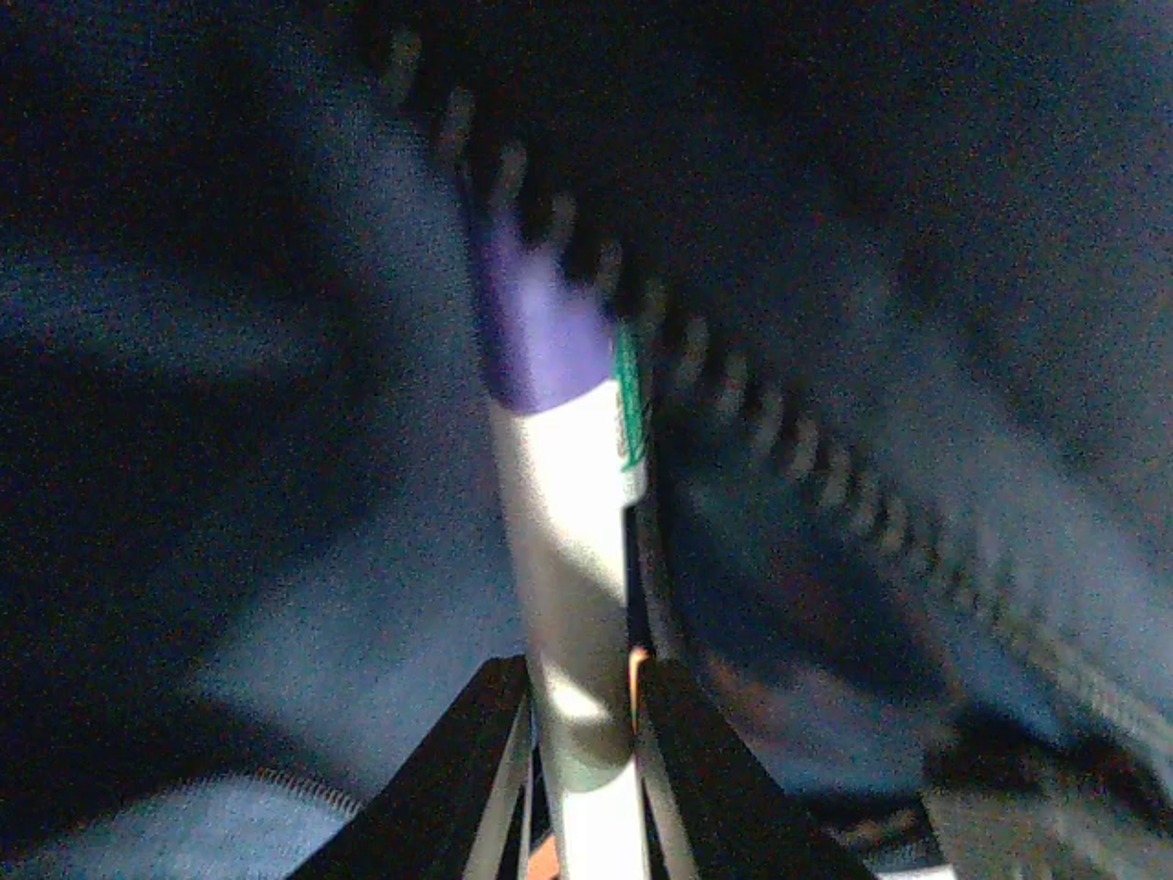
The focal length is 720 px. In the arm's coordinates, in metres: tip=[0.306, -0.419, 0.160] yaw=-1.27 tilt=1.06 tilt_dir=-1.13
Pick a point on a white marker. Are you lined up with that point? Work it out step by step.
White marker: at (572, 550)
Spot straight below the gripper: (584, 702)
Gap right in the picture ≈ -0.008 m
Gap up in the picture ≈ 0.027 m
Picture right, in the arm's axes = (cos(yaw), sin(yaw)) = (cos(-1.27), sin(-1.27)) = (0.296, -0.955)
Picture up, in the arm's axes = (-sin(yaw), cos(yaw)) = (0.955, 0.296)
Move = gap right × picture right + gap up × picture up = -0.008 × (0.296, -0.955) + 0.027 × (0.955, 0.296) = (0.023, 0.016) m
Target = tip + move = (0.306, -0.419) + (0.023, 0.016) = (0.329, -0.403) m
Length of the move = √(0.023² + 0.016²) = 0.028 m
Lined up (within 0.02 m)? 0.028 ≥ 0.02, so no
